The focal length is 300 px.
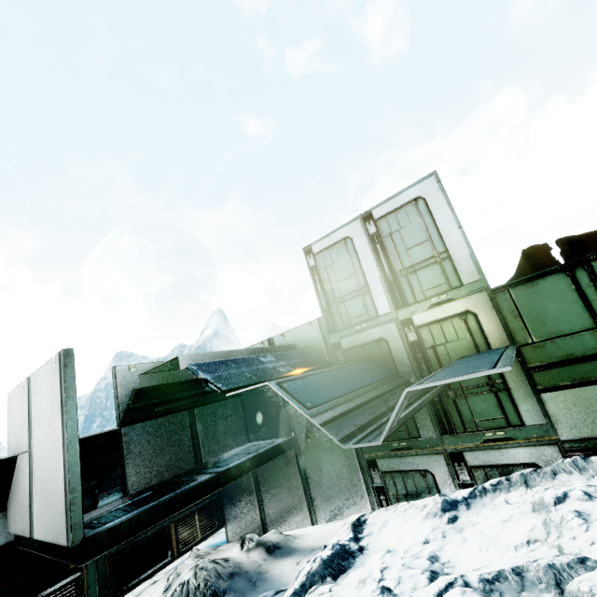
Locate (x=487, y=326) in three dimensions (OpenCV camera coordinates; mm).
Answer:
(3471, 506, 5484)

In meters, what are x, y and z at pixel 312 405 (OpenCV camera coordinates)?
(0.19, 1.39, 3.87)

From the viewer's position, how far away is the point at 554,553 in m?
3.08

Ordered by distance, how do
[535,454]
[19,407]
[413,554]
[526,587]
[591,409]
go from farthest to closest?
[19,407]
[535,454]
[591,409]
[413,554]
[526,587]

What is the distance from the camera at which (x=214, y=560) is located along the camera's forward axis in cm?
575

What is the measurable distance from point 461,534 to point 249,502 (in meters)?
6.34

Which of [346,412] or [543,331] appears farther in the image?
[543,331]

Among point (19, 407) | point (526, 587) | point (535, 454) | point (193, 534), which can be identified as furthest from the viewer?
point (193, 534)

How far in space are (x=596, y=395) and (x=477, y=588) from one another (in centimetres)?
334

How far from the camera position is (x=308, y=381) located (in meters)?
4.49

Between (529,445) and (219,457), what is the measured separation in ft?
21.9

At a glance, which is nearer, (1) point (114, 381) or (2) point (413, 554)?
(2) point (413, 554)

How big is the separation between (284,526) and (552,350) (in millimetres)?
7497

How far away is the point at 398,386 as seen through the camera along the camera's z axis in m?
5.68

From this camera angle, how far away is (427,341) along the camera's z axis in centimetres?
610

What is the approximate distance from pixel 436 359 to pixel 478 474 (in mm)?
2119

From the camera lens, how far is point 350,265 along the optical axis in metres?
7.27

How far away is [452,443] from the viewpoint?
5691mm

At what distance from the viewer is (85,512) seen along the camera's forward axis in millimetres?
5617

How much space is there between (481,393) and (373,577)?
11.3 feet

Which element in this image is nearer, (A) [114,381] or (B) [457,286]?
(B) [457,286]

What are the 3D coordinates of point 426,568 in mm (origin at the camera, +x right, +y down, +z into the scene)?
(1605, 3380, 3736)

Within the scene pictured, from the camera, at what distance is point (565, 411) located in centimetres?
467
